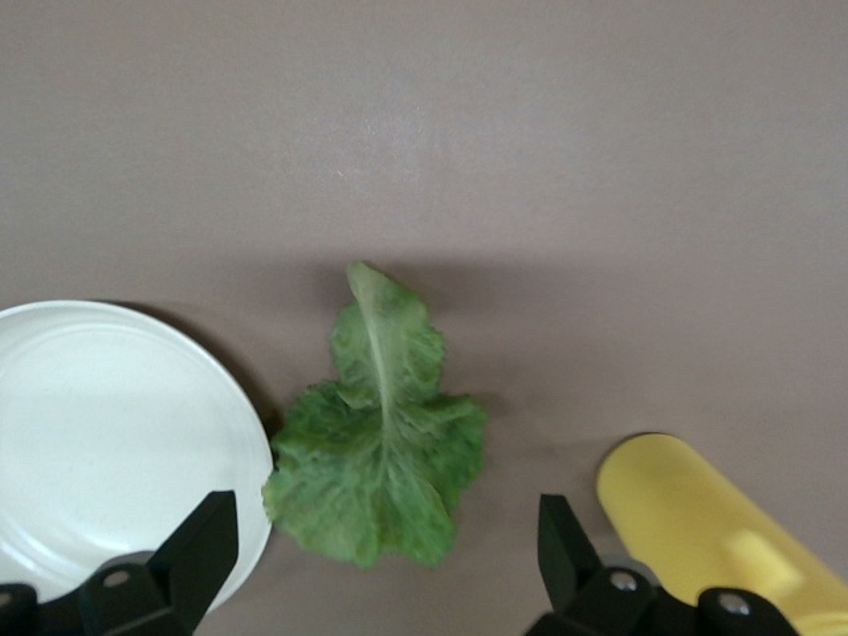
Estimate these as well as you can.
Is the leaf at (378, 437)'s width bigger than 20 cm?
no
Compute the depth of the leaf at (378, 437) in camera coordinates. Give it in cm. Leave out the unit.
28.2
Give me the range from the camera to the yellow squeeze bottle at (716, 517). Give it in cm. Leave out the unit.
22.0
